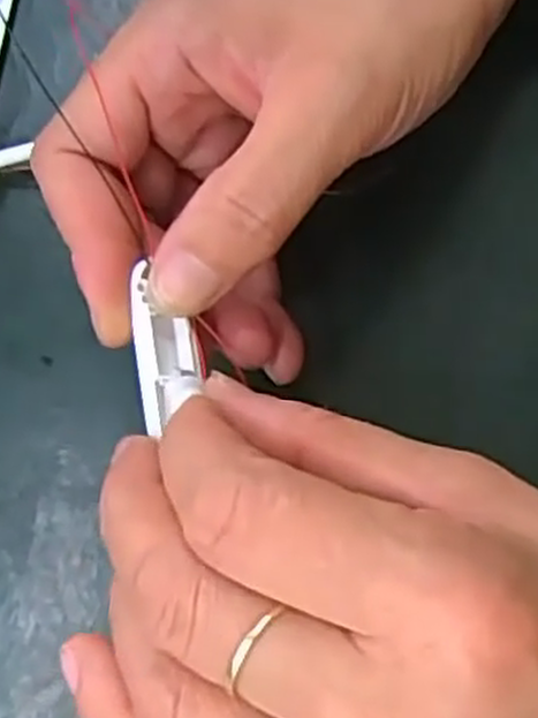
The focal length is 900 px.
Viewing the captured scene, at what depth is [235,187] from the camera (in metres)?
0.194

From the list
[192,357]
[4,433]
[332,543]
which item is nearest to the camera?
[332,543]

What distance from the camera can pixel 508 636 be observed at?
0.142 metres

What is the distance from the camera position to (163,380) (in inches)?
8.11

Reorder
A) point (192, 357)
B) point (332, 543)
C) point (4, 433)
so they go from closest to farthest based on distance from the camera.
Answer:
point (332, 543) < point (192, 357) < point (4, 433)

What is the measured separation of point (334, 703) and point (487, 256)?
0.538 feet

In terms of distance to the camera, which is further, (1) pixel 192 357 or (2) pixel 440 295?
(2) pixel 440 295

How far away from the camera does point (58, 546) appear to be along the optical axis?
26.0 centimetres

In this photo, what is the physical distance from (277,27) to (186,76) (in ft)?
0.079

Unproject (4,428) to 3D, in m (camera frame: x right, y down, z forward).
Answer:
(-0.075, 0.019, 0.266)

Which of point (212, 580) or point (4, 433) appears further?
point (4, 433)

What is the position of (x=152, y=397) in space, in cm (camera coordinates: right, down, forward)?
(-2.6, 0.8, 20.5)

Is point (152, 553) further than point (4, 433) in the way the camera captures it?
No

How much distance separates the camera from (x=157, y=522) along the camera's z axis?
0.171m

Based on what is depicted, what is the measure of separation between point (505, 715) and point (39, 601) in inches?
5.91

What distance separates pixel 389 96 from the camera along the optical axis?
7.83 inches

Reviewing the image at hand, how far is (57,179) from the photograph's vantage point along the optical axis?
205 mm

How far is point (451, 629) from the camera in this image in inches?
5.57

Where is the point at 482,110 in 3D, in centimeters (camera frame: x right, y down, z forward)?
(6.8, -7.9, 27.8)

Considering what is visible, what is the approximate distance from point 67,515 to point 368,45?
0.151 meters

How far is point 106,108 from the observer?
20.4 cm

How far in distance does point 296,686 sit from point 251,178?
0.100m
